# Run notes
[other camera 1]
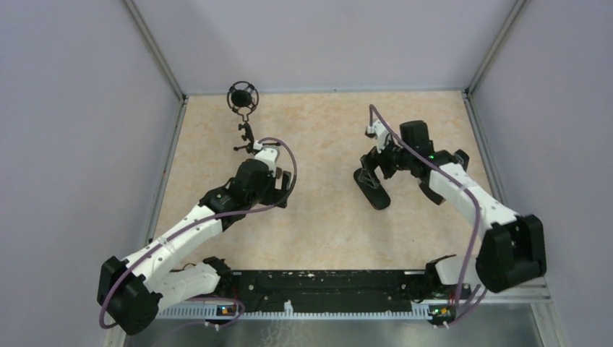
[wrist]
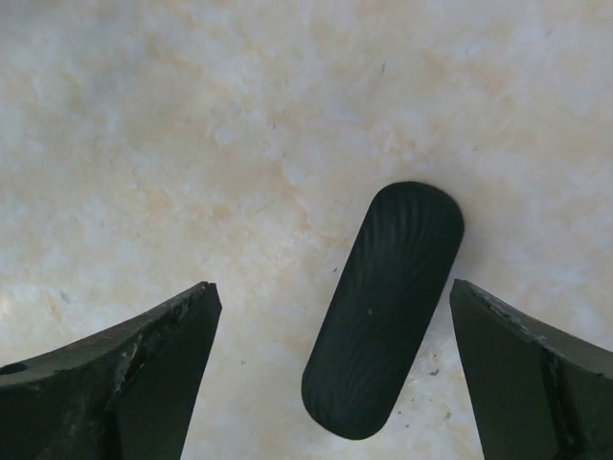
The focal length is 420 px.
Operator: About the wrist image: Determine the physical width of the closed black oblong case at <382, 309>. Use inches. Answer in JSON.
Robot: {"answer_in": 2.3}
